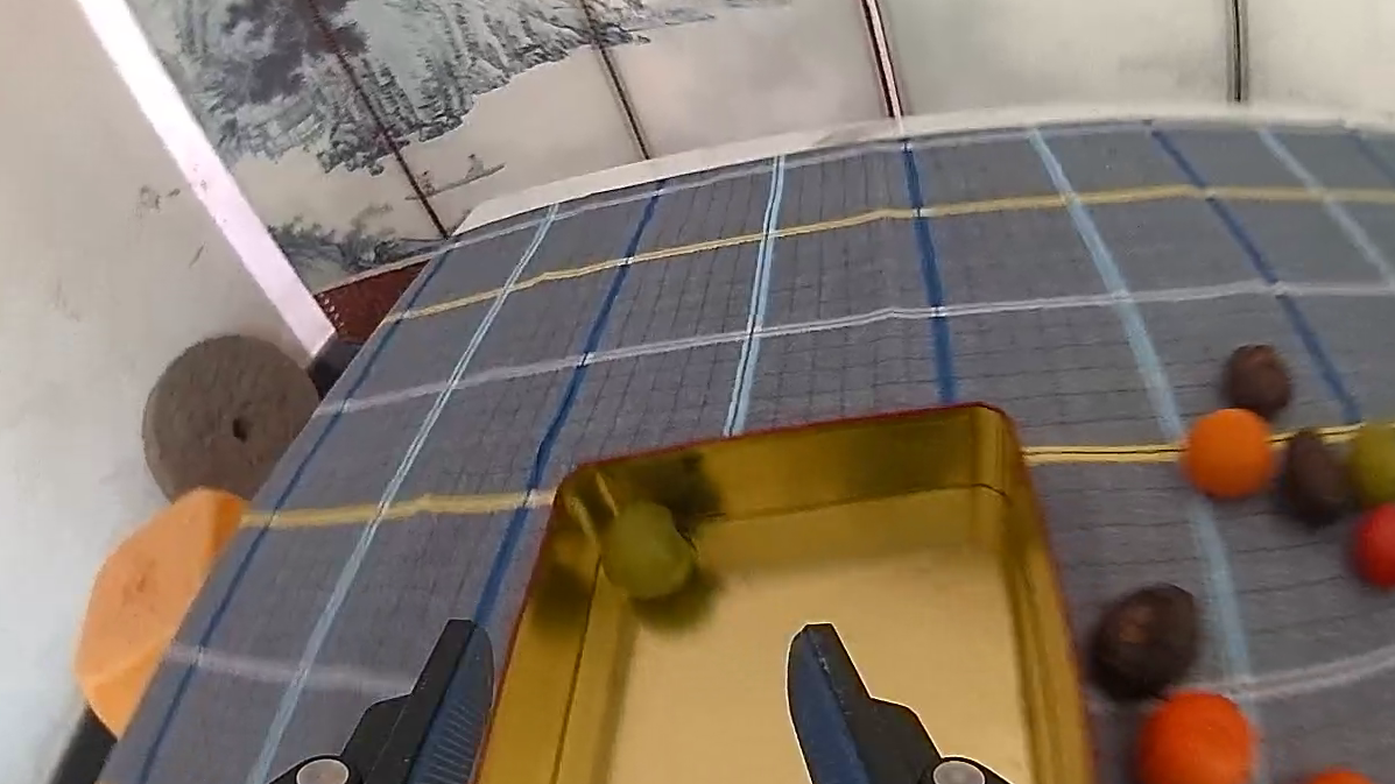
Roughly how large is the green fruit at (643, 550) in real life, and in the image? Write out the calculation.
Actual size ≈ 3.8 cm
Endpoints: (618, 513), (671, 593)
Size in pixels = √((671 − 618)² + (593 − 513)²) = 96 px
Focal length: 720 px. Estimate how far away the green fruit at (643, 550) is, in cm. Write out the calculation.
Distance from the camera = focal length × actual size ÷ size in pixels = 720 × 3.8 ÷ 96 = 28.5 cm
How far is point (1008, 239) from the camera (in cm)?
38.1
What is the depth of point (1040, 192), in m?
0.403
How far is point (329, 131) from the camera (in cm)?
129.3
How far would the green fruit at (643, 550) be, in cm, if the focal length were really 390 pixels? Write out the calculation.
Distance from the camera = focal length × actual size ÷ size in pixels = 390 × 3.8 ÷ 96 = 15.4 cm
